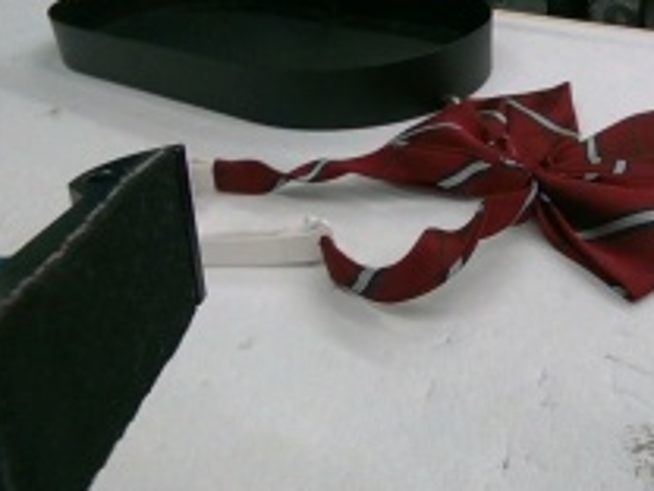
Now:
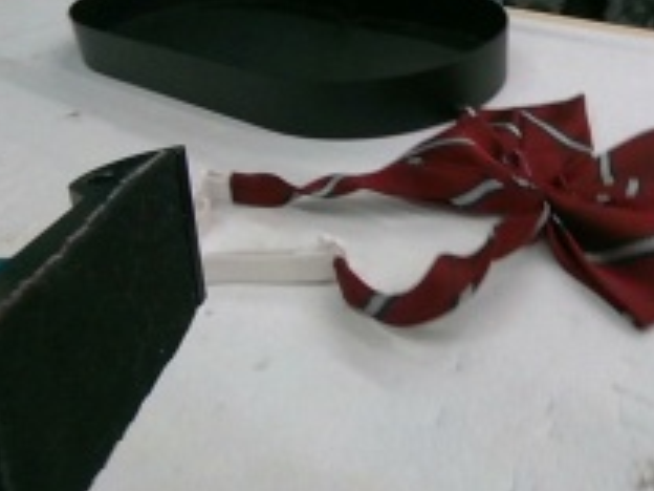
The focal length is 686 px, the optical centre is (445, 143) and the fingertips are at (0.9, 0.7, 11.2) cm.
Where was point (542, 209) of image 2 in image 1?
[530, 187]
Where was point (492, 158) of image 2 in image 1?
[478, 141]
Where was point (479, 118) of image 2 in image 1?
[465, 105]
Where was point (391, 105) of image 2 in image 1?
[377, 97]
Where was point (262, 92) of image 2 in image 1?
[246, 86]
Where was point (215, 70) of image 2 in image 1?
[198, 64]
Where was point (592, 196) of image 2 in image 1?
[580, 175]
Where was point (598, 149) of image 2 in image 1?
[585, 134]
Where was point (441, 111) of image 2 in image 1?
[427, 103]
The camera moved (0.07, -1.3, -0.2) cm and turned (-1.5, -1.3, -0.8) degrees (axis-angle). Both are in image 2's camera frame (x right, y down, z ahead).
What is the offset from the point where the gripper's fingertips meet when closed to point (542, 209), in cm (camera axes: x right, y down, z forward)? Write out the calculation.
In image 1: (530, 187)
Lens distortion: small
Without the rotation = (530, 187) rotated by (1.5, 1.3, 0.8) degrees = (545, 170)
Disparity in y = 170 - 209 = -39 px
Pixels from centre = 170 - 143 = 27 px
Depth = (focal length × move down - pixels from centre × move ahead) / disparity = (686 × (-1.3) - 27 × (-0.2)) / (-39) = (-891.8 - (-5.4)) / (-39) = -886.4 / (-39) = 22.7 cm
Right of the camera = (x - centre x) × depth / focal length = (542 - 445) × 22.7 / 686 = 3.2 cm
Down from the camera = (y - centre y) × depth / focal length = (209 - 143) × 22.7 / 686 = 2.2 cm
From the fingertips = (right, down, depth) - fingertips = (3.2, 2.2, 22.7) - (0.9, 0.7, 11.2) = (2.3, 1.5, 11.5) cm
Would closing now pinch that exact spot? no
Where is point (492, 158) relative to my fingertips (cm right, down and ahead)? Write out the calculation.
In image 1: (478, 141)
Lens distortion: small
Without the rotation = (478, 141) rotated by (1.5, 1.3, 0.8) degrees = (494, 124)
Disparity in y = 124 - 158 = -34 px
Pixels from centre = 124 - 143 = -19 px
Depth = (focal length × move down - pixels from centre × move ahead) / disparity = (686 × (-1.3) - (-19) × (-0.2)) / (-34) = (-891.8 - 3.8) / (-34) = -895.6 / (-34) = 26.3 cm
Right of the camera = (x - centre x) × depth / focal length = (492 - 445) × 26.3 / 686 = 1.8 cm
Down from the camera = (y - centre y) × depth / focal length = (158 - 143) × 26.3 / 686 = 0.6 cm
From the fingertips = (right, down, depth) - fingertips = (1.8, 0.6, 26.3) - (0.9, 0.7, 11.2) = (0.9, -0.1, 15.1) cm
Would closing now pinch that exact spot? no
